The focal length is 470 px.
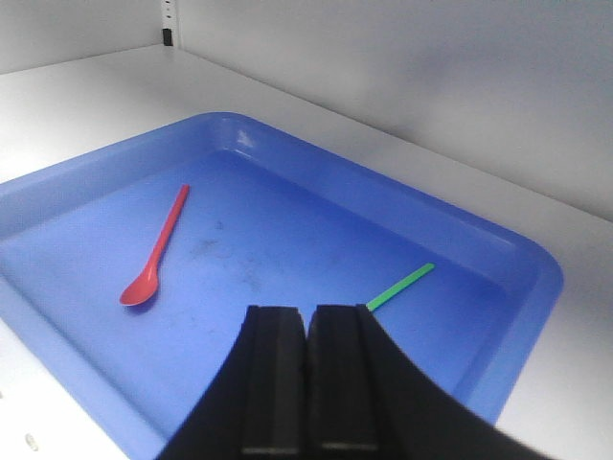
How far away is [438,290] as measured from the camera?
30.9 cm

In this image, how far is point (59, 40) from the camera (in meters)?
0.590

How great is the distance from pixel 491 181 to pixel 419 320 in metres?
0.214

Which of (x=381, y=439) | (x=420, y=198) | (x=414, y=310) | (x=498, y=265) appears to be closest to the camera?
(x=381, y=439)

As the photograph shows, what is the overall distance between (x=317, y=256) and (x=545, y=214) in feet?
0.700

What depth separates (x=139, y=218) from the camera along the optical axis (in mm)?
343

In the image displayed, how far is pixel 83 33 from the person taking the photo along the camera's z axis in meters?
0.609

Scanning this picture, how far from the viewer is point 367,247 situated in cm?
34.0

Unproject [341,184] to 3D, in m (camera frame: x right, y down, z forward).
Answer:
(0.028, -0.024, 0.380)

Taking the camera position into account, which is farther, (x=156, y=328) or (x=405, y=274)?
(x=405, y=274)

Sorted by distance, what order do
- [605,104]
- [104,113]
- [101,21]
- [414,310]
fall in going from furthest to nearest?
[101,21] > [104,113] > [605,104] > [414,310]

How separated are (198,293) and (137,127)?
247 millimetres

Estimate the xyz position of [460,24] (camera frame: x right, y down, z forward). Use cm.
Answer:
(13.8, -17.1, 42.8)

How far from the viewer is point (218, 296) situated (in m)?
0.287

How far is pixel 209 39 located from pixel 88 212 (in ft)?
1.261

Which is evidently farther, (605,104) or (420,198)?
(605,104)

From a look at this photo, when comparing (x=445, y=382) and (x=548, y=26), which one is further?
(x=548, y=26)

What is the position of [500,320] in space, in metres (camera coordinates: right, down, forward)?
(0.116, 0.064, 0.285)

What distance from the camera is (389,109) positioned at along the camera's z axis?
0.510 meters

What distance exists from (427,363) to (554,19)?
0.973 feet

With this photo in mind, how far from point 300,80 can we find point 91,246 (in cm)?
34.5

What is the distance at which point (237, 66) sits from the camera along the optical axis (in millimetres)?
631

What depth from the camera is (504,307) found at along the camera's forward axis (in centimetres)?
29.8
